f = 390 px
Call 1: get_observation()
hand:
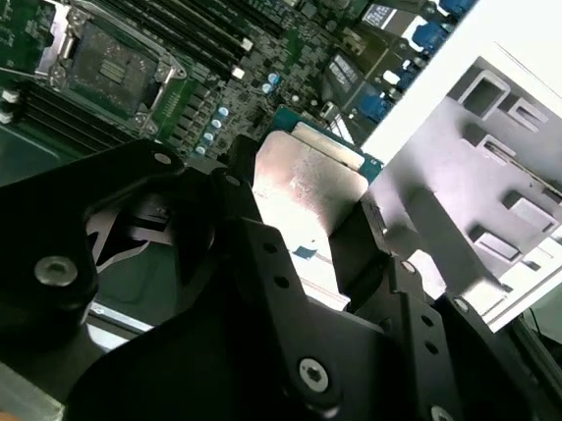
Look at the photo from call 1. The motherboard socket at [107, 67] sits 0.31 meters from the camera.
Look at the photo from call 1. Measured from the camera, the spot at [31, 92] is 0.31 meters away.
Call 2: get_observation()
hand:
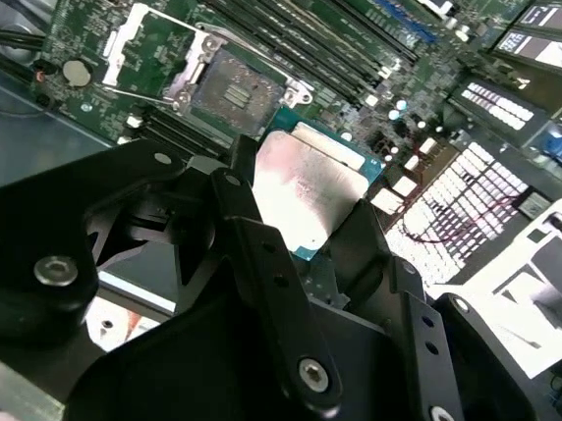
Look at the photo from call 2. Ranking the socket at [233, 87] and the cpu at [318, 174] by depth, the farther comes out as the socket.
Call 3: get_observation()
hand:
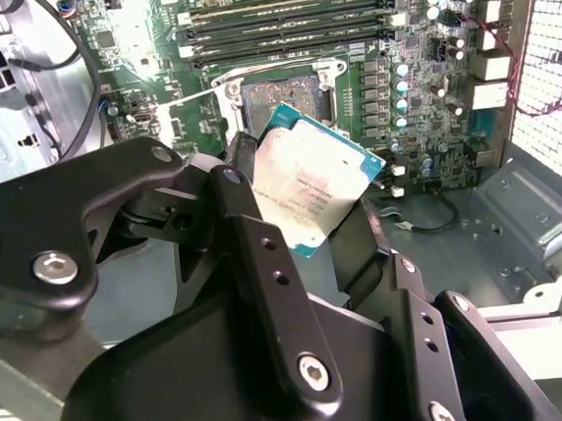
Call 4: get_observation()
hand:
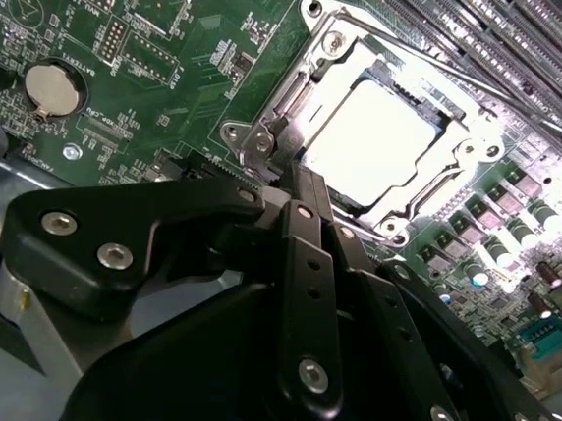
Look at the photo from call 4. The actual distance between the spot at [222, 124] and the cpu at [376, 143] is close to 0.06 meters.
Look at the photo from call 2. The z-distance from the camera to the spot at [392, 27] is 0.29 meters.
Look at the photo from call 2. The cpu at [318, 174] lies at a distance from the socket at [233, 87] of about 0.19 meters.
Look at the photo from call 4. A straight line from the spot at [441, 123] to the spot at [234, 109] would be 0.08 meters long.
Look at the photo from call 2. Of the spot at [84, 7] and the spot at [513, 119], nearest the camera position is the spot at [513, 119].
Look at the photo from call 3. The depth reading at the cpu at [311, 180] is 0.15 meters.
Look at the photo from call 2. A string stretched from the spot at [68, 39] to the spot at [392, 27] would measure 0.24 meters.
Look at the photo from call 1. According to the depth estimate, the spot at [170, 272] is 0.31 meters from the camera.
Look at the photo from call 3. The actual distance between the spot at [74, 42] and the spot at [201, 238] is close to 0.24 meters.
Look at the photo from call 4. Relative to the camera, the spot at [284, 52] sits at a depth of 0.15 meters.
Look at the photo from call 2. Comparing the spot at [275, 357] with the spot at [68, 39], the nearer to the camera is the spot at [275, 357].
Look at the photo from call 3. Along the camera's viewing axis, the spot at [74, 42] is 0.27 meters out.
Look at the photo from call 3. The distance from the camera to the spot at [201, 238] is 0.11 meters.
